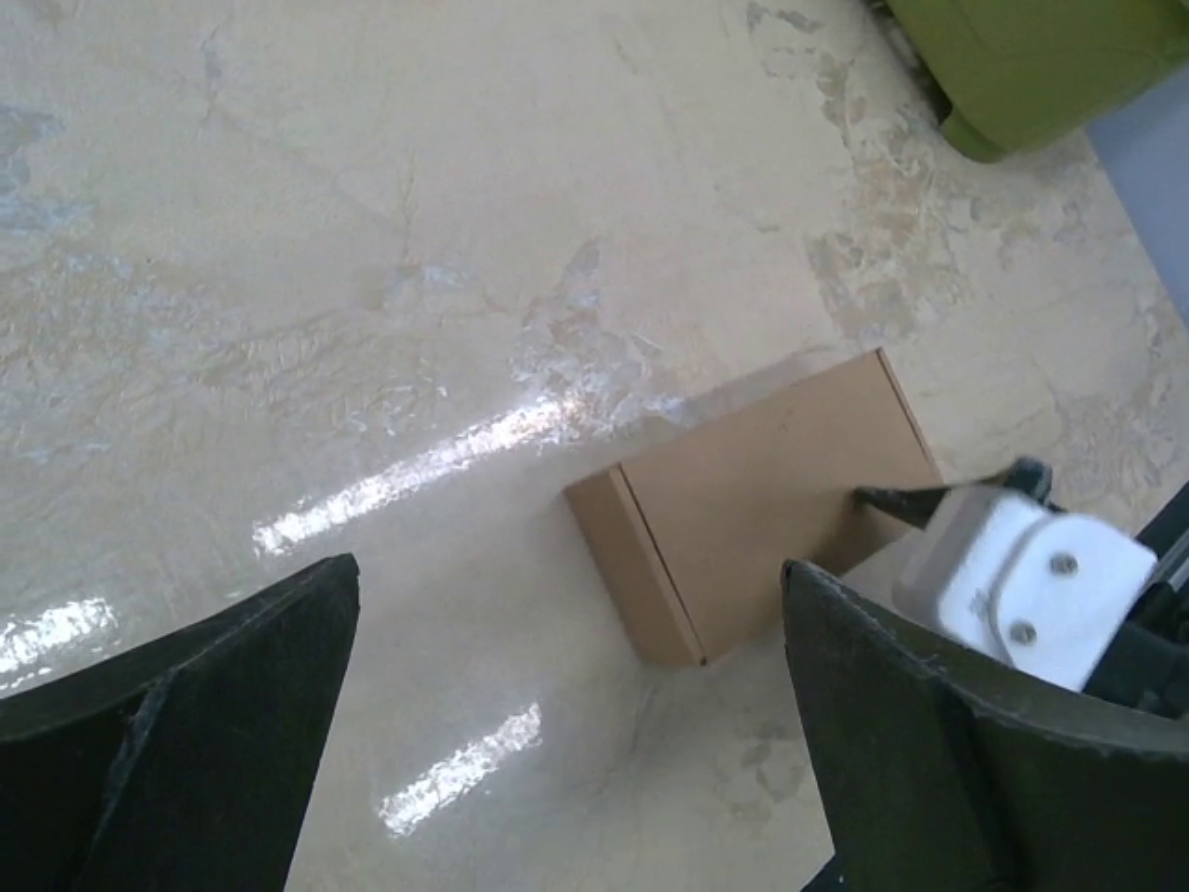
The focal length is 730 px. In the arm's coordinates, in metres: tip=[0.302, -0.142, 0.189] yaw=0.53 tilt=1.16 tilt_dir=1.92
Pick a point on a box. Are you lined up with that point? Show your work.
Box: pixel (692, 524)
Where the gripper would land if lowered straight down: (417, 618)
Gap right in the picture ≈ 0.108 m
Gap up in the picture ≈ 0.041 m
Picture right, in the arm's axes = (cos(yaw), sin(yaw)) = (cos(0.53), sin(0.53)) = (0.863, 0.506)
Picture up, in the arm's axes = (-sin(yaw), cos(yaw)) = (-0.506, 0.863)
Move = gap right * picture right + gap up * picture up = 0.108 * (0.863, 0.506) + 0.041 * (-0.506, 0.863) = (0.072, 0.090) m
Target = tip + move = (0.302, -0.142) + (0.072, 0.090) = (0.374, -0.052) m
Length of the move = sqrt(0.072^2 + 0.090^2) = 0.115 m
Lined up (within 0.02 m)? 0.115 >= 0.02, so no
